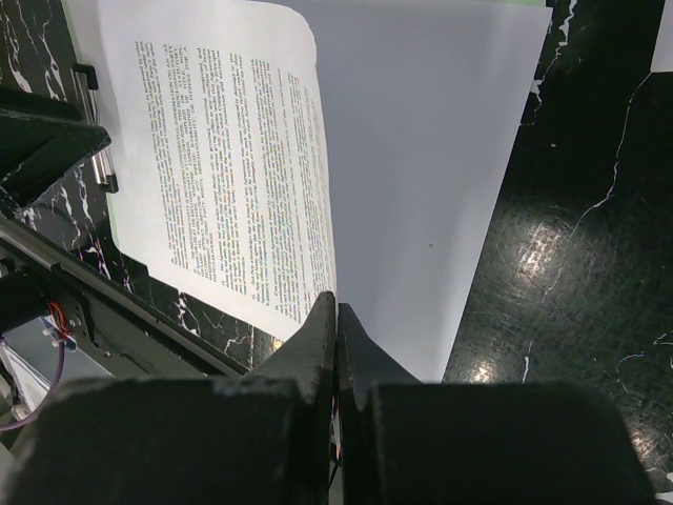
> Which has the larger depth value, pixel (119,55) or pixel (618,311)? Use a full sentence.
Comparing pixel (618,311) and pixel (119,55), the more distant object is pixel (119,55).
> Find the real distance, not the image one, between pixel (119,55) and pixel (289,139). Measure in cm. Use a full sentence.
The segment joining pixel (119,55) and pixel (289,139) has a length of 14 centimeters.
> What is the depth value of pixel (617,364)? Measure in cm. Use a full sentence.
In camera coordinates, pixel (617,364) has a depth of 18 centimeters.
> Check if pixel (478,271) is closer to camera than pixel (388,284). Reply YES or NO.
YES
